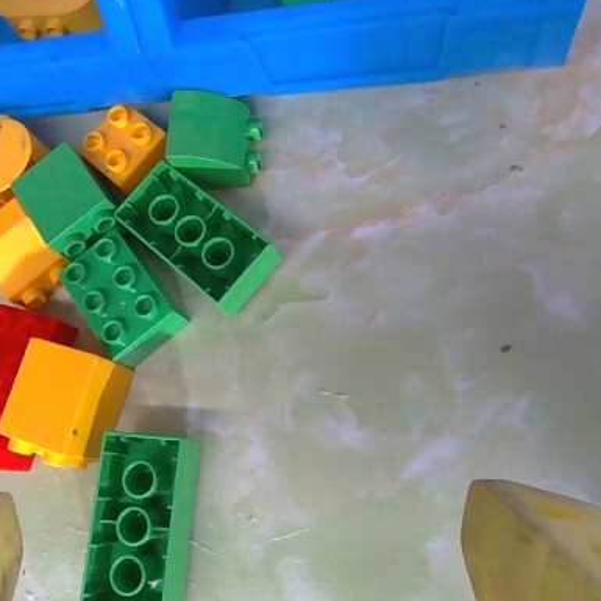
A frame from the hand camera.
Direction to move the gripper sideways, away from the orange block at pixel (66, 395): right.
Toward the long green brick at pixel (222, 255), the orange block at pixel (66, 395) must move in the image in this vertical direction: up.
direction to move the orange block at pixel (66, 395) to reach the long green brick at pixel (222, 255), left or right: right
